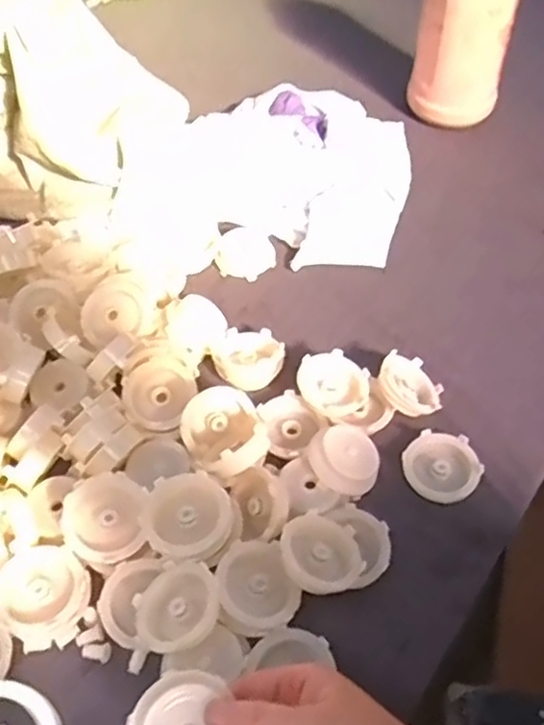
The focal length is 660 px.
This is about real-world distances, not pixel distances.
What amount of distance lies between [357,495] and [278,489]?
6.3 centimetres

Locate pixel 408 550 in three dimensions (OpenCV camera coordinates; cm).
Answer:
(9.7, 13.4, 46.4)

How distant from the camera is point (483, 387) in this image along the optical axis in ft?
1.766

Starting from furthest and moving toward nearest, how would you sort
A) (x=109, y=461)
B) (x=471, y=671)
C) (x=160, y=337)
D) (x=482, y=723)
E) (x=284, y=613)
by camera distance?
(x=471, y=671) → (x=160, y=337) → (x=109, y=461) → (x=284, y=613) → (x=482, y=723)

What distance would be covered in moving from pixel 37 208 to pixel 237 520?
38.9 cm

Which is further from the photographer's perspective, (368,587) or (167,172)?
(167,172)

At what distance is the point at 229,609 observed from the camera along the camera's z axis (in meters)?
0.395

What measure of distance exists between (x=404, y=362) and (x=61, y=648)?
0.315 metres

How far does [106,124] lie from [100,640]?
45.6cm

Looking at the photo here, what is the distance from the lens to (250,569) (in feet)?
1.356

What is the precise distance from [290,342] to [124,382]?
0.474 ft

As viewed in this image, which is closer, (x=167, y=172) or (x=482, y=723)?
(x=482, y=723)

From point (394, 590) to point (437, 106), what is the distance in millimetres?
532

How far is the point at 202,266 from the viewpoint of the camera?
2.035ft

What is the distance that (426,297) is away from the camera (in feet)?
1.965

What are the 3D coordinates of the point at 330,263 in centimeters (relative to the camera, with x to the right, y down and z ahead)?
(5.5, -9.2, 62.1)

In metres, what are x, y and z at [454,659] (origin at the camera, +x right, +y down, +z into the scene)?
(0.280, 0.456, 0.994)

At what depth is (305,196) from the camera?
0.646 meters

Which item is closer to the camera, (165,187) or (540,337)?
(540,337)

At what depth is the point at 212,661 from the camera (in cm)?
39.0

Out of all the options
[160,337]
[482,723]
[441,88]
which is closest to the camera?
[482,723]

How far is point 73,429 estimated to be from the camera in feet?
1.574

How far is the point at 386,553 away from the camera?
43.2 cm
